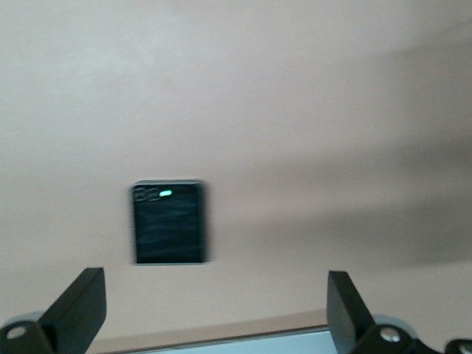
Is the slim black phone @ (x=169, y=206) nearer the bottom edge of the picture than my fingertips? no
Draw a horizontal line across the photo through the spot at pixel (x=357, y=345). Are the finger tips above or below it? above
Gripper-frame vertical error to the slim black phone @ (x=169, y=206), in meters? down: 0.030 m
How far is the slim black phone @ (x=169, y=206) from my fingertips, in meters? 0.227 m
